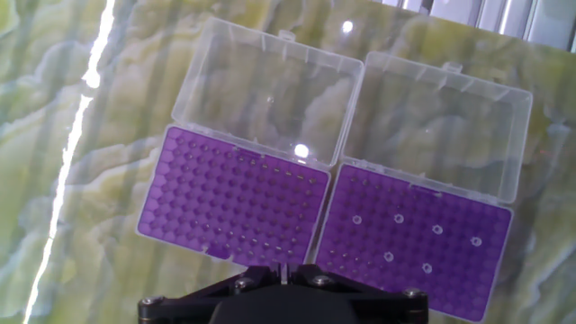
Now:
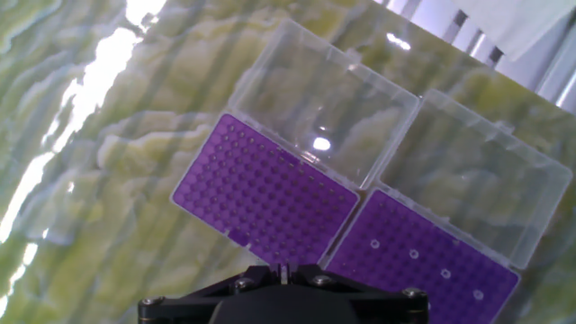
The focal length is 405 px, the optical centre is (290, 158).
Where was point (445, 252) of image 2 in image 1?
[430, 206]
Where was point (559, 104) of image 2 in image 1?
[502, 32]
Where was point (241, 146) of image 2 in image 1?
[196, 156]
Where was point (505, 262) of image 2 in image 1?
[493, 201]
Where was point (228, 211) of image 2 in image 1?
[200, 227]
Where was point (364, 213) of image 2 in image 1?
[339, 190]
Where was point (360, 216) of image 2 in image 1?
[336, 194]
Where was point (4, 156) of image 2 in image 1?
out of view
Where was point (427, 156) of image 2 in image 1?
[389, 117]
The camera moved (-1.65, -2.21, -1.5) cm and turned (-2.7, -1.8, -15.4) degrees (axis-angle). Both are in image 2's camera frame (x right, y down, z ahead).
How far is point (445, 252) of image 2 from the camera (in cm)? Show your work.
In image 1: (430, 206)
Lens distortion: small
With the camera's turn undone = (430, 206) rotated by (2.7, 1.8, 15.4) degrees = (428, 225)
Disparity in y = 225 - 252 = -27 px
Pixels from centre = 225 - 158 = 67 px
Depth = (focal length * move down - pixels from centre * move ahead) / disparity = (405 * (-2.21) - 67 * (-1.5)) / (-27) = (-895.05 - (-100.5)) / (-27) = -794.55 / (-27) = 29.4 cm
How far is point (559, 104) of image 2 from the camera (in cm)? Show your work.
In image 1: (502, 32)
Lens distortion: small
With the camera's turn undone = (502, 32) rotated by (2.7, 1.8, 15.4) degrees = (551, 73)
Disparity in y = 73 - 104 = -31 px
Pixels from centre = 73 - 158 = -85 px
Depth = (focal length * move down - pixels from centre * move ahead) / disparity = (405 * (-2.21) - (-85) * (-1.5)) / (-31) = (-895.05 - 127.5) / (-31) = -1022.55 / (-31) = 33.0 cm
